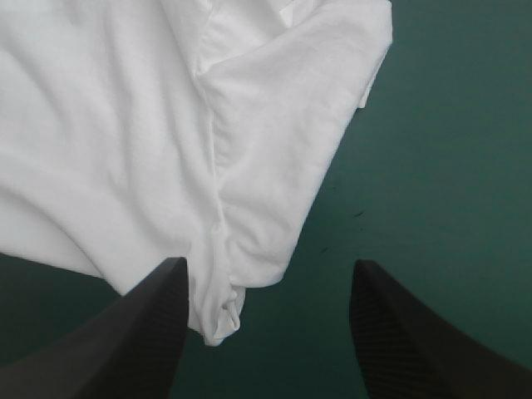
**What move in the gripper's own frame would carry the fingertips to the T-shirt near (x=172, y=128)? Give it in cm. Digits only. Count right and down and forward as positive.**
[-5.9, -1.3, 14.8]

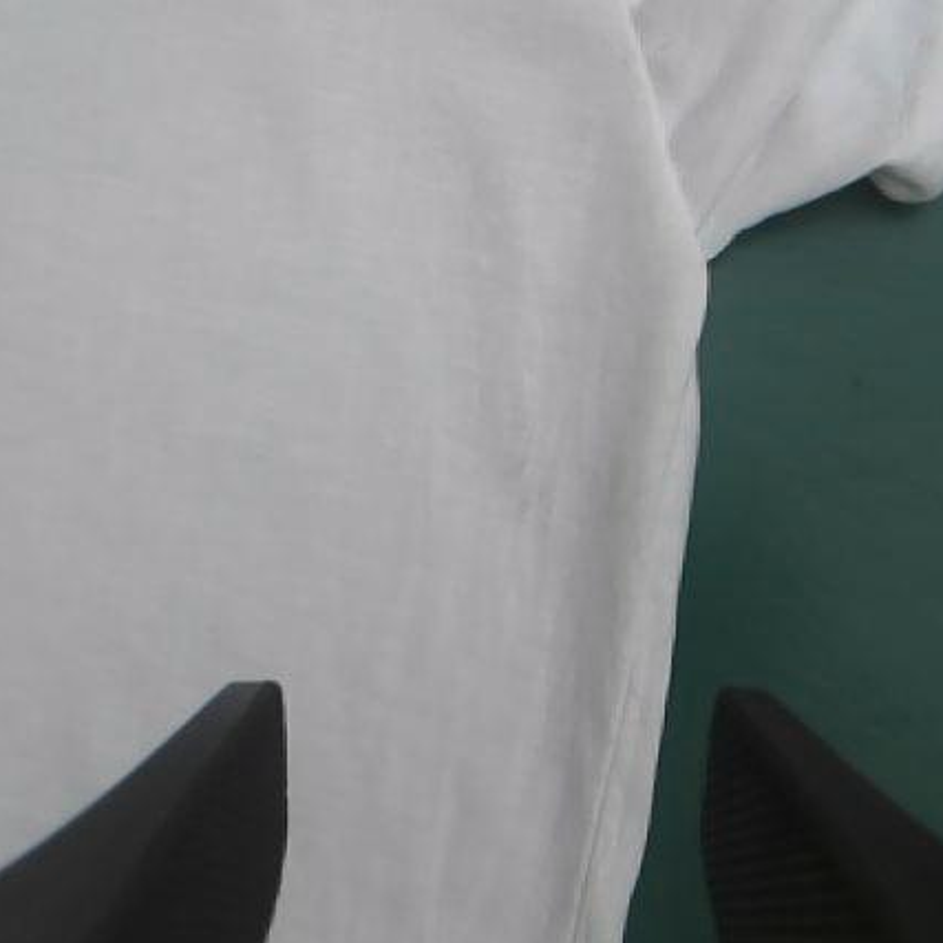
**What move in the gripper's own frame would carry the fingertips to the T-shirt near (x=237, y=338)? Give it in cm. Digits only. Positive means right and down and forward.**
[-6.2, -1.0, 16.1]

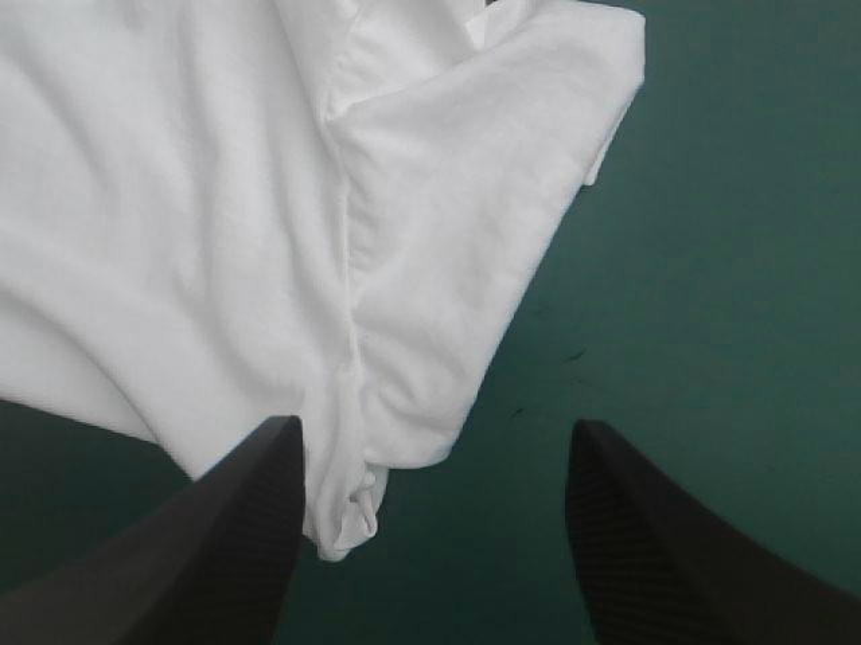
**What move in the gripper's own frame would carry the fingertips to the T-shirt near (x=279, y=207)? Give it in cm. Digits only. Positive means right and down and forward.**
[-5.9, -1.3, 14.7]

